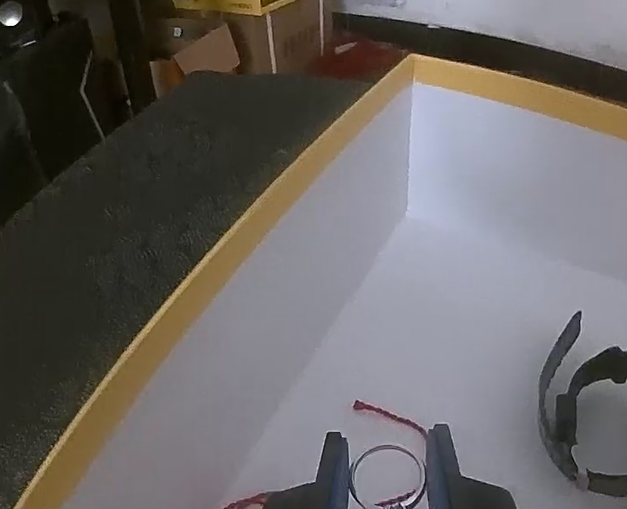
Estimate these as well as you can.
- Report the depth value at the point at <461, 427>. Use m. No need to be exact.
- 0.22 metres
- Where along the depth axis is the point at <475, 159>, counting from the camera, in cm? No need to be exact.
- 28 centimetres
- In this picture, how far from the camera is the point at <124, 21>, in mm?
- 794 millimetres
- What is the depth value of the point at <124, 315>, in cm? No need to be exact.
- 29 centimetres
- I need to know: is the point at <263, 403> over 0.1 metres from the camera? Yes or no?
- Yes
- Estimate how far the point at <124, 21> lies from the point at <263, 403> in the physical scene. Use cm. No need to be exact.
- 79 centimetres
